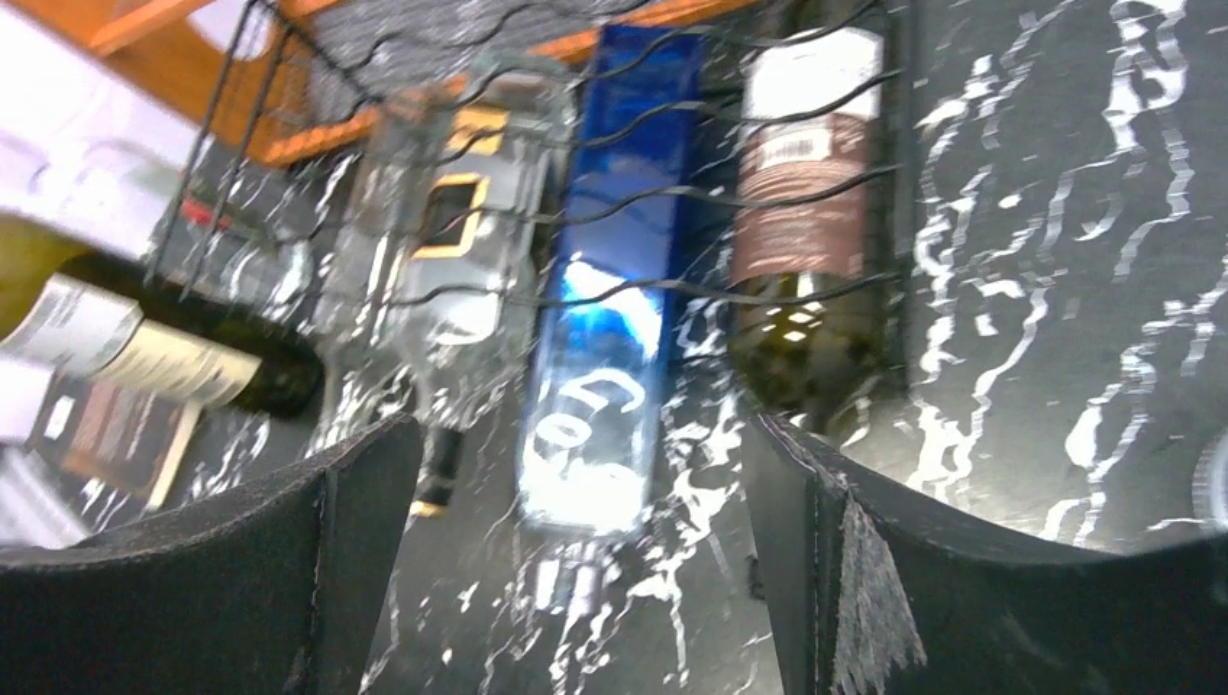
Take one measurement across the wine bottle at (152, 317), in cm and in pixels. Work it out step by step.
True span ≈ 6.6 cm
Edge pixels: (128, 385), (166, 279)
Span in the image = sqrt((166 - 128)^2 + (385 - 279)^2) = 113 px
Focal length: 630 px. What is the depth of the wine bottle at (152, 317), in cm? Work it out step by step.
Depth = focal length * true span / span in the image = 630 * 6.6 / 113 = 36.8 cm
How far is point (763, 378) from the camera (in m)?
0.28
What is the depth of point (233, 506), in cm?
8.8
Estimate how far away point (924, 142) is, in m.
0.34
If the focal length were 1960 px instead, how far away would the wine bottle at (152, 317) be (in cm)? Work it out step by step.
Depth = focal length * true span / span in the image = 1960 * 6.6 / 113 = 114.5 cm
